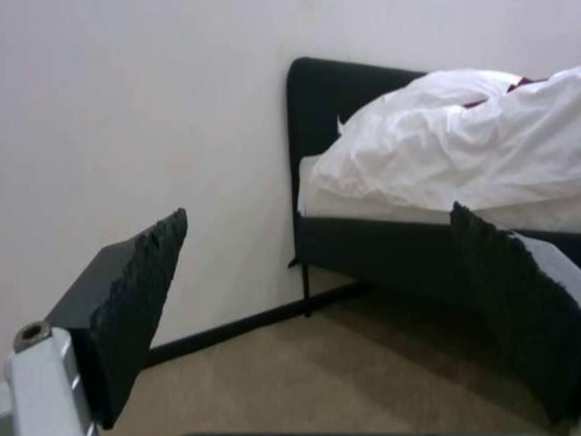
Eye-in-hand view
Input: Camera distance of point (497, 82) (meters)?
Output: 1.115 meters.
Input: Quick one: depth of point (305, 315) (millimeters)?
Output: 1320 millimeters.
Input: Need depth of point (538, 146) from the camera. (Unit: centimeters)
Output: 55.3 centimeters.
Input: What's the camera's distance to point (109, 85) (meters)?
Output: 0.996 meters.
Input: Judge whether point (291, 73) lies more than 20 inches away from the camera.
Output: Yes.
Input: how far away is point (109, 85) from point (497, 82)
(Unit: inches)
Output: 50.3 inches.
